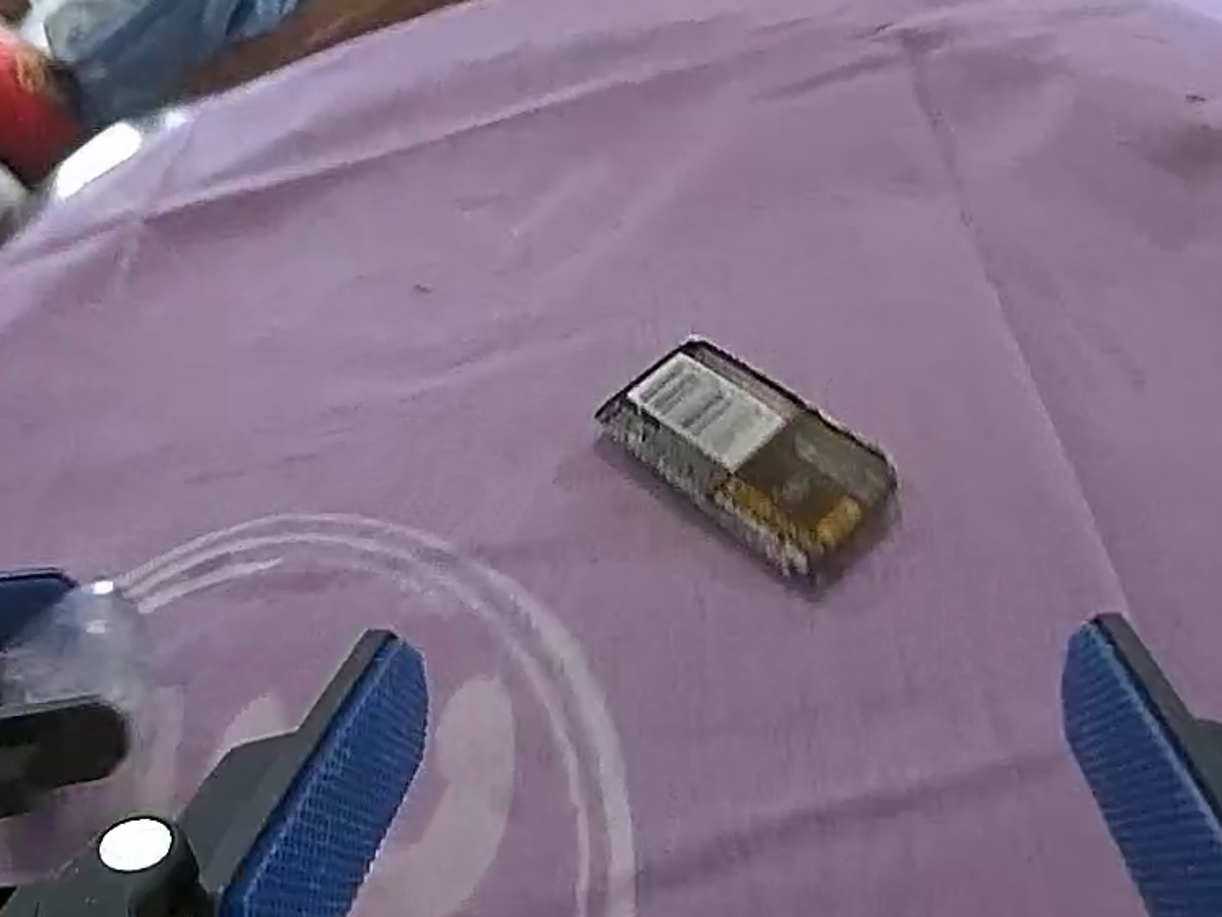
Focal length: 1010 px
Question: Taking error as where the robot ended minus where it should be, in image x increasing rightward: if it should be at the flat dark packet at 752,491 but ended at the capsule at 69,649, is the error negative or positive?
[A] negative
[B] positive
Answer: A

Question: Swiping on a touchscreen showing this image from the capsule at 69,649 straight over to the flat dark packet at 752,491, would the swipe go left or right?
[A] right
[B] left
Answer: A

